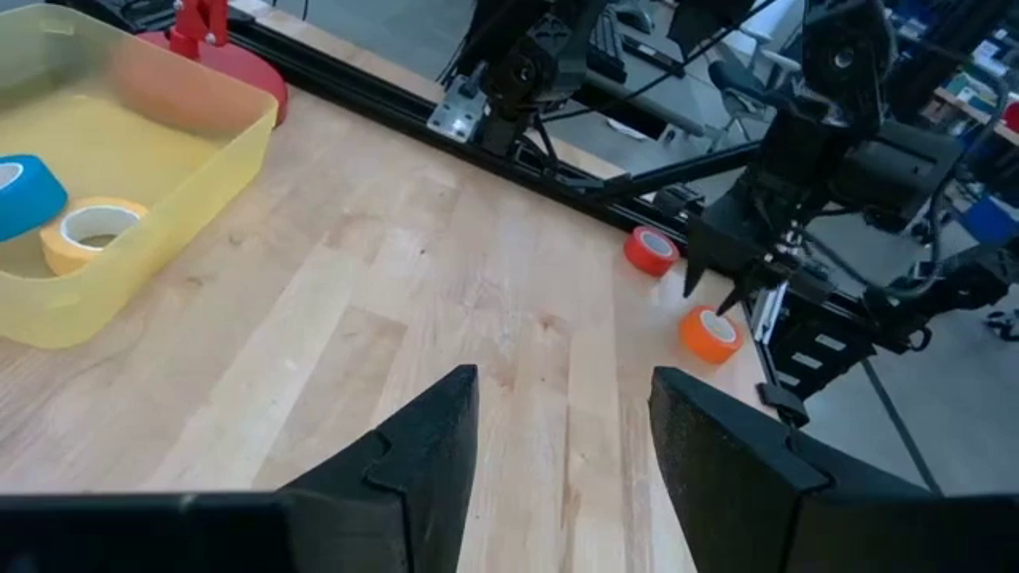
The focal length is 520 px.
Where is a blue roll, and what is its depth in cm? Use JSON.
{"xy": [24, 190], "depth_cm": 30.0}
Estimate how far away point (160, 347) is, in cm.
31.4
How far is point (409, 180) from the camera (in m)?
0.547
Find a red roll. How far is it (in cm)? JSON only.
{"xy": [652, 252], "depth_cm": 59.6}
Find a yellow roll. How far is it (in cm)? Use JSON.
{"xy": [93, 231], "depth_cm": 33.6}
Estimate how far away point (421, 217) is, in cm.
51.0
